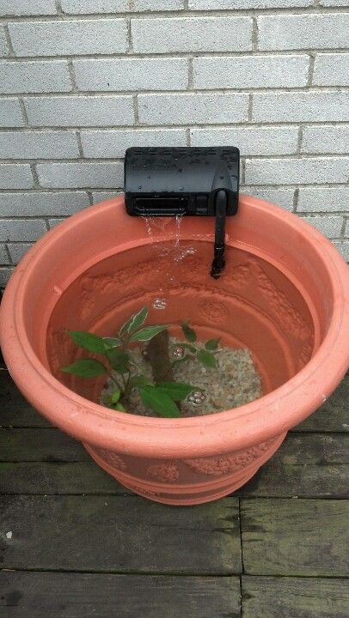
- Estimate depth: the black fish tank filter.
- 4.3 feet
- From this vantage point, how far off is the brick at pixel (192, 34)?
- 4.2 feet
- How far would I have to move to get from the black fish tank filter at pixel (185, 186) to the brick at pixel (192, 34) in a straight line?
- 0.8 feet
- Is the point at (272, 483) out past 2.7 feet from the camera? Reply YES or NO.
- YES
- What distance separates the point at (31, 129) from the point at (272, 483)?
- 2.5 feet
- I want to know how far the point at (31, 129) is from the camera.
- 4.6 feet
